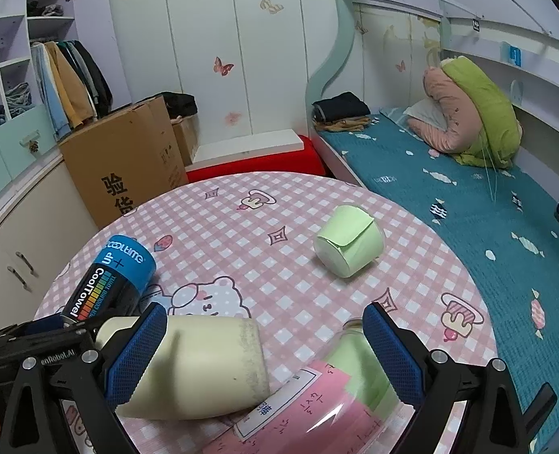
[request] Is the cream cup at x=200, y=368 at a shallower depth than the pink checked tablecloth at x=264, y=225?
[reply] Yep
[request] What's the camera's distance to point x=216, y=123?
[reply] 149.0cm
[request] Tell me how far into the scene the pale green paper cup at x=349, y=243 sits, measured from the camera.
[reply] 20.1cm
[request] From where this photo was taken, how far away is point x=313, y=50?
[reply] 127.3cm
